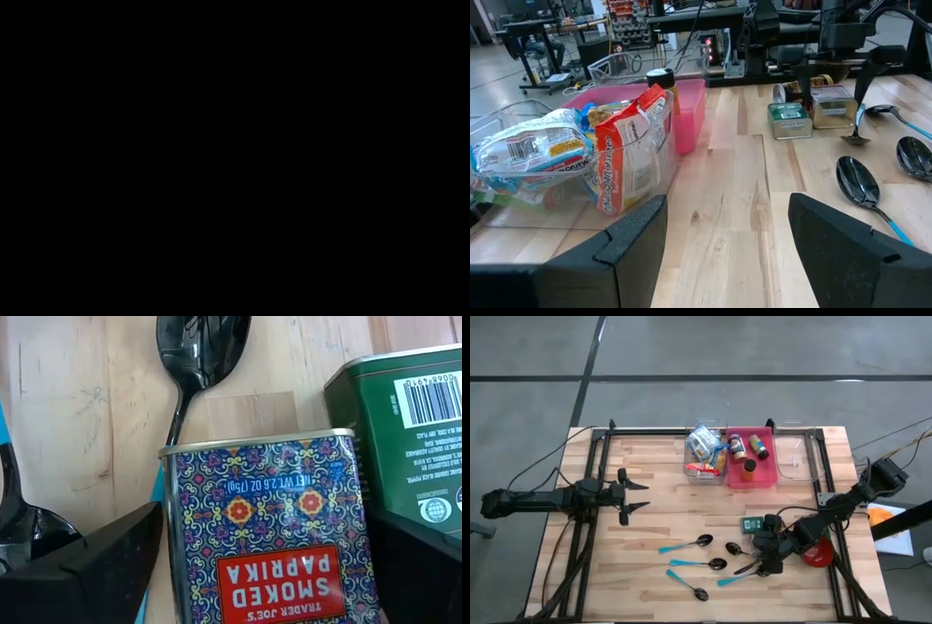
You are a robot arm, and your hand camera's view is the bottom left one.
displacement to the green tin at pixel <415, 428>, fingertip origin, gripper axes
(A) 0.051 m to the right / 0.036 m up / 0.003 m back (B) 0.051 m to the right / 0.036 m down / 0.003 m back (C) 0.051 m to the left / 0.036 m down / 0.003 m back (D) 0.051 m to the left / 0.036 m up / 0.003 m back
A
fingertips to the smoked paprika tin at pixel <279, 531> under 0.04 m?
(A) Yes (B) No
A
